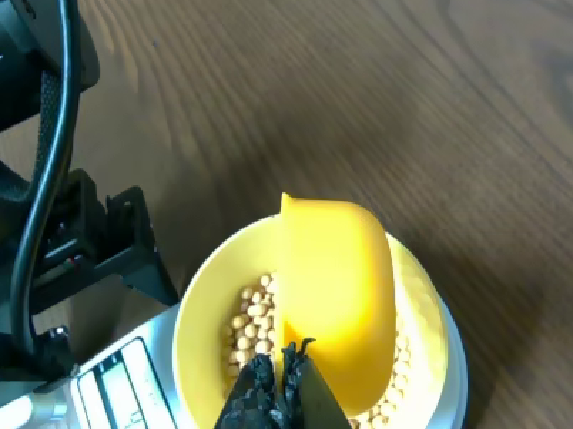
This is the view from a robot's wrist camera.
Counting only the direction the gripper points, the beans seen at (257, 321) is ahead of the jaw tips by 13 centimeters.
For the scoop seen at (338, 292) versus the bowl seen at (200, 314), the item nearer the tool tip is the scoop.
